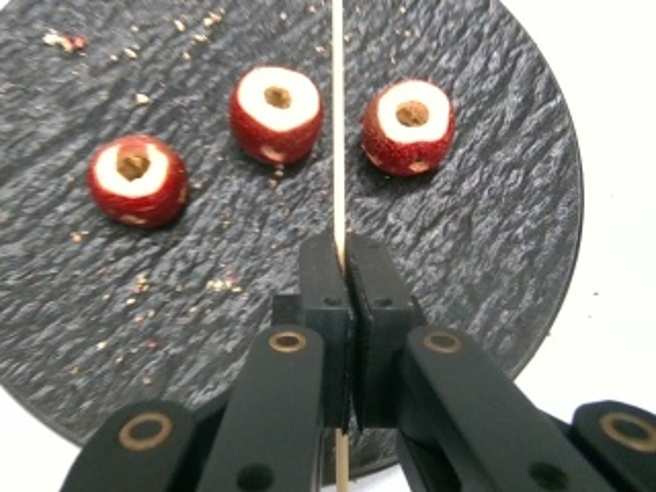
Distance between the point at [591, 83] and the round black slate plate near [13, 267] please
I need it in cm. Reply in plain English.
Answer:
The round black slate plate near [13, 267] lies at a distance from the point at [591, 83] of about 23 cm.
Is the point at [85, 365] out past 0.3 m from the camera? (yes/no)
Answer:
No
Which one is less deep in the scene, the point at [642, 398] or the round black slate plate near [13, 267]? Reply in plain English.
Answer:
Of the point at [642, 398] and the round black slate plate near [13, 267], the one in front from the camera's view is the round black slate plate near [13, 267].
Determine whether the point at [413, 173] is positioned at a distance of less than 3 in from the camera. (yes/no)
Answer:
No
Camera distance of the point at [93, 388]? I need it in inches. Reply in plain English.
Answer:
The estimated depth of the point at [93, 388] from the camera is 5 in.
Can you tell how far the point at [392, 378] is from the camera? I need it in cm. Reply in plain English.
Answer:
The point at [392, 378] sits 8 cm from the camera.
